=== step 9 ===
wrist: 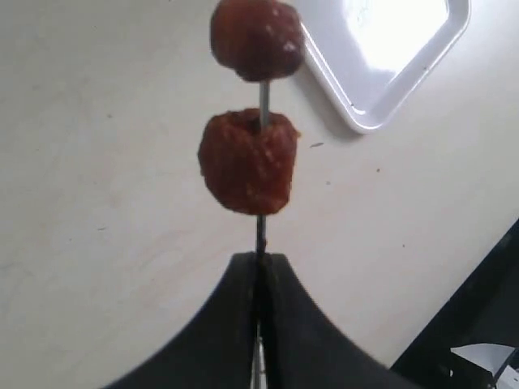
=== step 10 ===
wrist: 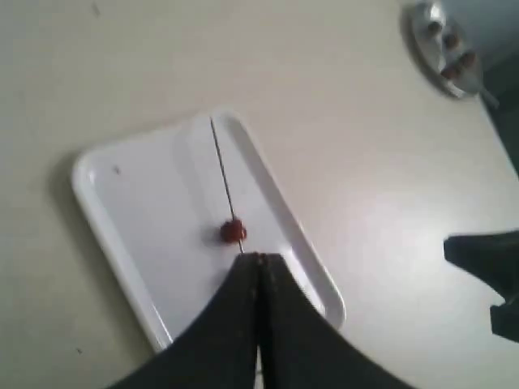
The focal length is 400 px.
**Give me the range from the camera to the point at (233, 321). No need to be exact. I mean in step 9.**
About 8 cm

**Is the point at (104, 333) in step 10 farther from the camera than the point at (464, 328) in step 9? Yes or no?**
No

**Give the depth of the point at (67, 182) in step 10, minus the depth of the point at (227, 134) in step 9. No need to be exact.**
24 cm

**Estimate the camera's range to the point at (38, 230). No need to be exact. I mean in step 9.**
About 21 cm

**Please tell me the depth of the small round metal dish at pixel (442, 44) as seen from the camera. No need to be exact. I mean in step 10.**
About 79 cm

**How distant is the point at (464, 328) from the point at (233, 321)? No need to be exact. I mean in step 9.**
About 57 cm

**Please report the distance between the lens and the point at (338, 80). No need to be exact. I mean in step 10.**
About 60 cm

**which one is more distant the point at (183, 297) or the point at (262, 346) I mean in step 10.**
The point at (183, 297)

